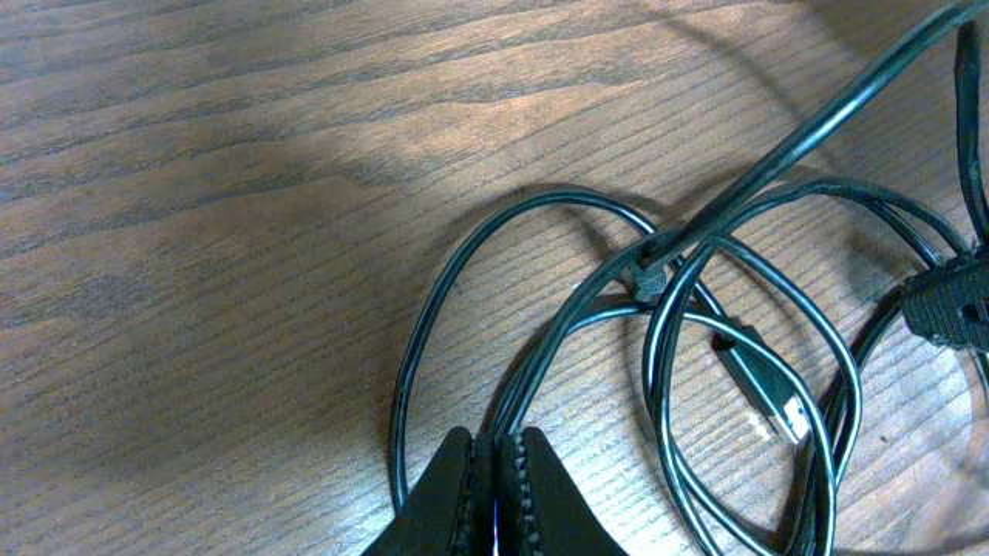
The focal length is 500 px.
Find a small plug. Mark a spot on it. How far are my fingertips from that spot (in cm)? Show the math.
Where the fingertips would meet: at (493, 456), depth ~ 9.5 cm
Small plug: at (767, 388), depth ~ 16.4 cm
Forward = object depth - fingertip depth = 16.4 - 9.5 = 6.9 cm
Right of the fingertips ~ 8.9 cm
Down from the fingertips ~ 0.2 cm
Distance = sqrt(forward**2 + right**2 + down**2) = sqrt(6.9**2 + 8.9**2 + 0.2**2) = 11.3 cm
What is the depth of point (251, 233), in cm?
14.4
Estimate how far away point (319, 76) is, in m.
0.16
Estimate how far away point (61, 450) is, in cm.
12.6
